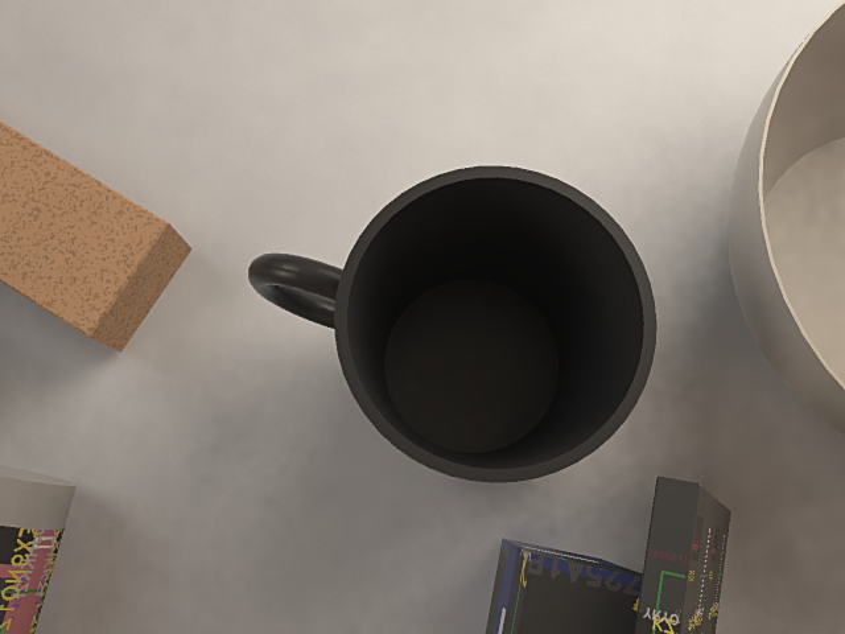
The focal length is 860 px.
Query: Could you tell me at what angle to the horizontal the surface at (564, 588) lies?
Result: 0°
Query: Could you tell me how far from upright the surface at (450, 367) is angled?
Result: 90°
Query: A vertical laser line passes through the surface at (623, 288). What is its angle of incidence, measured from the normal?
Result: 89°
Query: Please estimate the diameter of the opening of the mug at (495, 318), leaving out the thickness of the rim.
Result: 8.3 centimeters
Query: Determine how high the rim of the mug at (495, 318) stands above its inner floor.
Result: 9.1 centimeters
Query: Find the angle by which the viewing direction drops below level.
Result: 79°
